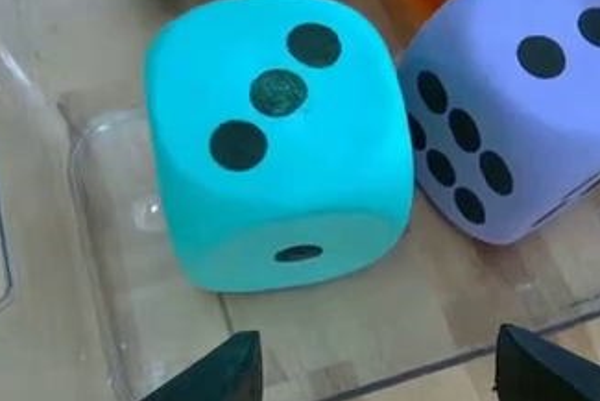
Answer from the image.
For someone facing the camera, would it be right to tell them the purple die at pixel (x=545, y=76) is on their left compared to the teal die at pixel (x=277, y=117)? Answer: yes
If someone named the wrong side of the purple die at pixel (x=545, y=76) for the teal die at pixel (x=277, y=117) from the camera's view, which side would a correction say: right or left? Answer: left
